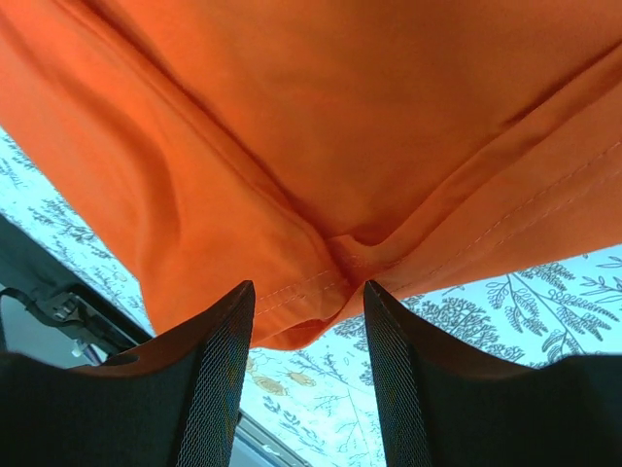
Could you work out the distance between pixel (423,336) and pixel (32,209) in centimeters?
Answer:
Close to 25.3 cm.
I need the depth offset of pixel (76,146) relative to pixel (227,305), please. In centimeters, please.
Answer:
That's about 5.4 cm.
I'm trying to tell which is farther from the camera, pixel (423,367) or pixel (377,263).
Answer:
Farther: pixel (377,263)
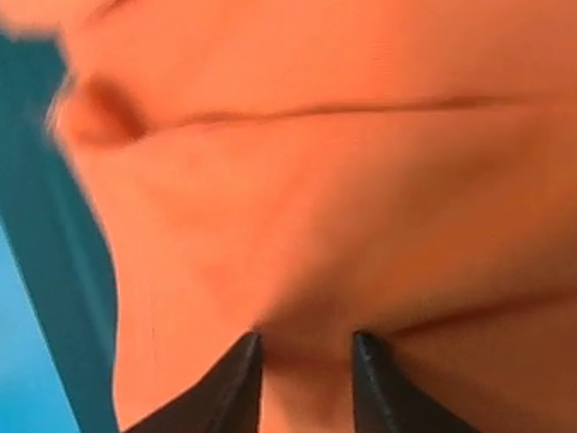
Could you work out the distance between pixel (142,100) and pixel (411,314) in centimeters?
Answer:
Close to 8.8 cm.
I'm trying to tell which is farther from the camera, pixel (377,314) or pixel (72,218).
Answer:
Farther: pixel (72,218)
